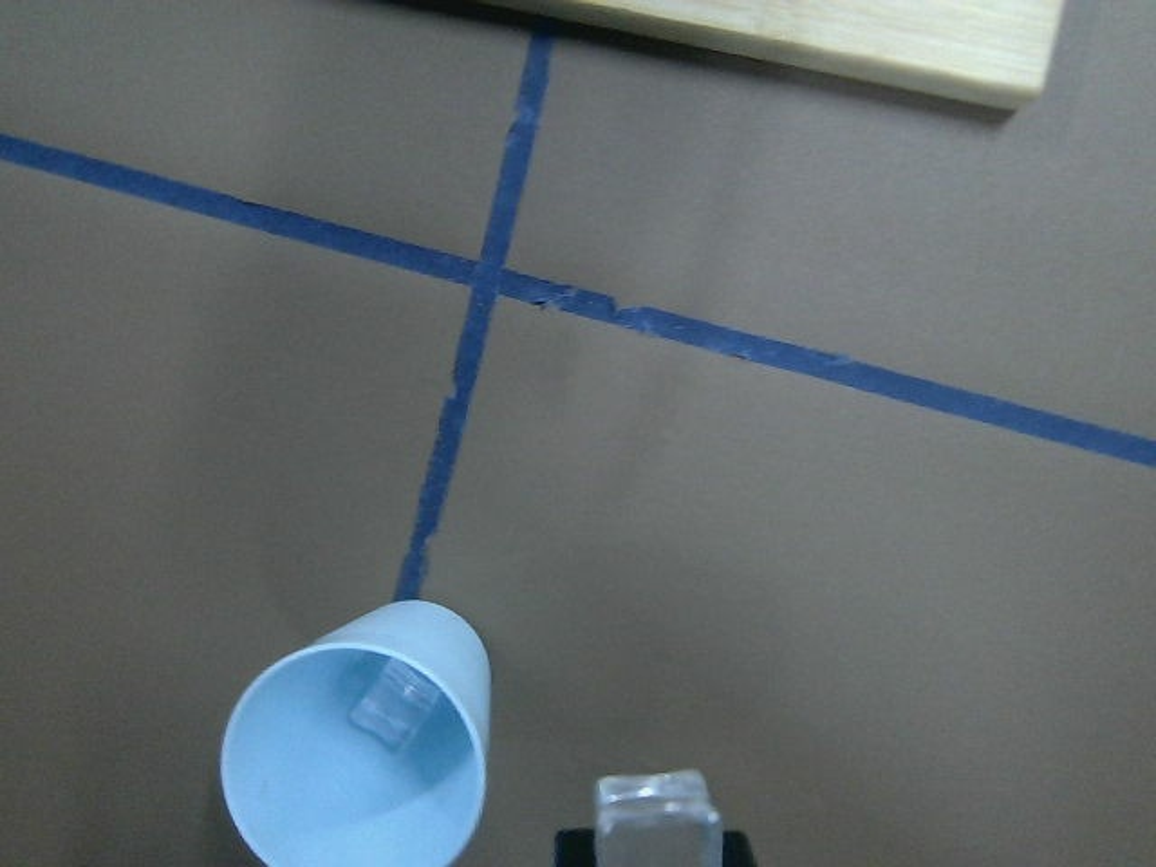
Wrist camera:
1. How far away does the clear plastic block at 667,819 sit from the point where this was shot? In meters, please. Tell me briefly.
0.147 m, roughly.
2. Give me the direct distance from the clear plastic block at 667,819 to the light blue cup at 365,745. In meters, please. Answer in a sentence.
It comes to 0.196 m.
